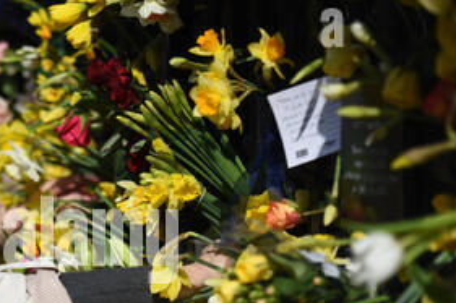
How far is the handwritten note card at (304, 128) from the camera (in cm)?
390.4
